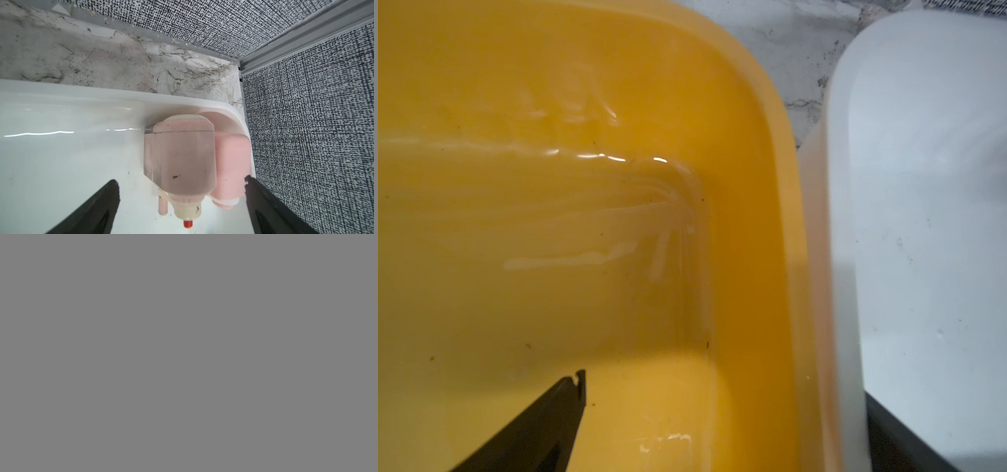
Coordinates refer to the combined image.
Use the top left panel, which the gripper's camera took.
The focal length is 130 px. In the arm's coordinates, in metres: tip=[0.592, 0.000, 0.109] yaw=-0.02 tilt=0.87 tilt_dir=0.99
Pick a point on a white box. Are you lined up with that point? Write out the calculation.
White box: pixel (61, 91)
Where the gripper would land if lowered vertically: (179, 186)
Offset right in the image ≈ -0.079 m
Offset up in the image ≈ 0.056 m
Image right, in the arm's axes = (cos(yaw), sin(yaw)) = (cos(-0.02), sin(-0.02)) = (1.000, -0.020)
Image up, in the arm's axes = (-sin(yaw), cos(yaw)) = (0.020, 1.000)
Move = offset right × image right + offset up × image up = -0.079 × (1.000, -0.020) + 0.056 × (0.020, 1.000) = (-0.078, 0.058) m
New position = tip + move = (0.592, 0.000) + (-0.078, 0.058) = (0.514, 0.058) m
Distance to move = √((-0.078)² + 0.058²) = 0.097 m
Lined up (within 0.02 m)? 0.097 ≥ 0.02, so no
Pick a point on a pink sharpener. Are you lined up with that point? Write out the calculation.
Pink sharpener: pixel (180, 157)
Where the gripper would land if lowered vertically: (179, 186)
Offset right in the image ≈ 0.000 m
Offset up in the image ≈ 0.020 m
Image right, in the arm's axes = (cos(yaw), sin(yaw)) = (cos(-0.02), sin(-0.02)) = (1.000, -0.020)
Image up, in the arm's axes = (-sin(yaw), cos(yaw)) = (0.020, 1.000)
Move = offset right × image right + offset up × image up = 0.000 × (1.000, -0.020) + 0.020 × (0.020, 1.000) = (0.000, 0.020) m
New position = tip + move = (0.592, 0.000) + (0.000, 0.020) = (0.592, 0.020) m
Distance to move = √(0.000² + 0.020²) = 0.02000 m
Lined up (within 0.02 m)? 0.02000 ≥ 0.02, so no
